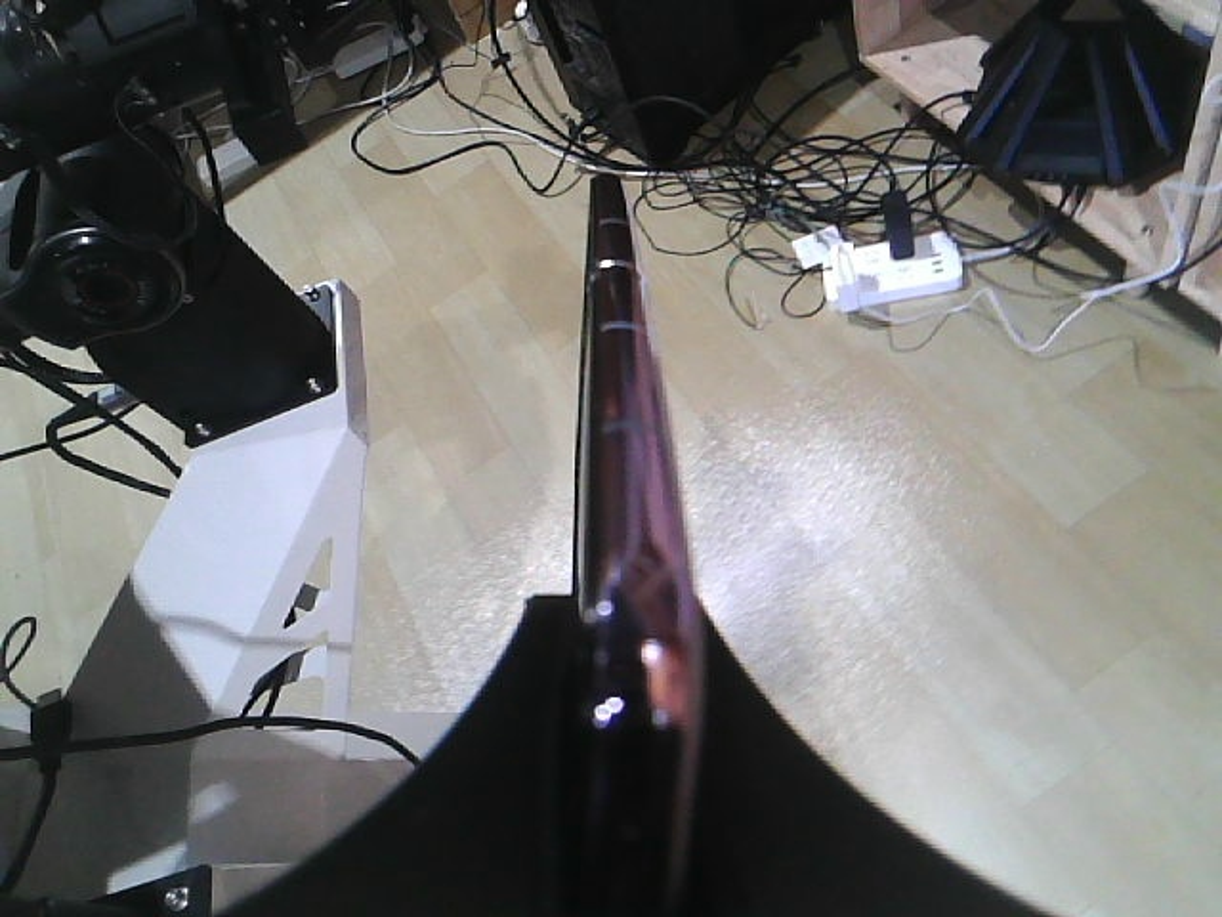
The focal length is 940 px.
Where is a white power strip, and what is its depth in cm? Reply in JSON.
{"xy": [863, 277], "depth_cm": 138.2}
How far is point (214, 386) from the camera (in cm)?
48.9
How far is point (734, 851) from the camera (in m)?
0.07
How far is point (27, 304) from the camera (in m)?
0.39
